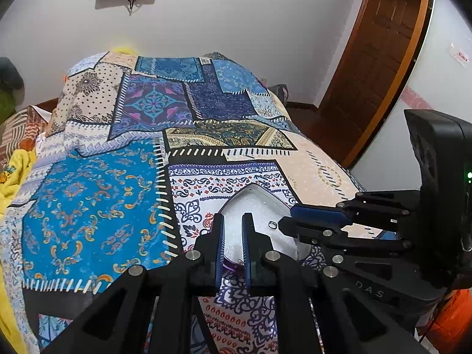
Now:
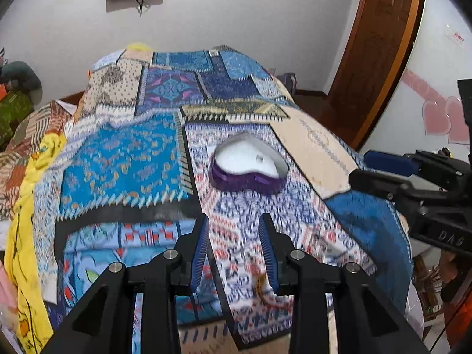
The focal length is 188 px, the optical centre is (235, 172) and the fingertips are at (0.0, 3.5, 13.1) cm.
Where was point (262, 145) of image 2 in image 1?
[272, 201]
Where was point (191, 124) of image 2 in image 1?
[177, 164]
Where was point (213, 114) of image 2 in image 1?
[206, 146]
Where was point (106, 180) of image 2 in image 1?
[68, 249]
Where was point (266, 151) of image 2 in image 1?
[280, 211]
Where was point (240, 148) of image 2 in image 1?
[246, 209]
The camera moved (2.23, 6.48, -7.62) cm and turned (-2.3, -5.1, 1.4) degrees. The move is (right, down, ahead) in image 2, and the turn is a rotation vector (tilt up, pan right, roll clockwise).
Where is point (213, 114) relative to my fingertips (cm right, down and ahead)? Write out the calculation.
In image 1: (206, 146)
Lens distortion: too large to triangulate
Estimated depth ≈ 35.1 cm
Right of the camera ≈ -4.2 cm
Down from the camera ≈ -11.2 cm
From the fingertips = (right, down, depth) - fingertips = (-4.2, -11.2, 35.1) - (0.0, 3.5, 13.1) = (-4.2, -14.7, 22.0) cm
Between the fingers? no
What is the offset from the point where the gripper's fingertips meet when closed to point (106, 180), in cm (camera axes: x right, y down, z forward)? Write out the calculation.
In image 1: (68, 249)
Lens distortion: too large to triangulate
Estimated depth ≈ 21.0 cm
Right of the camera ≈ -17.4 cm
Down from the camera ≈ 1.1 cm
From the fingertips = (right, down, depth) - fingertips = (-17.4, 1.1, 21.0) - (0.0, 3.5, 13.1) = (-17.4, -2.4, 7.9) cm
Between the fingers? no
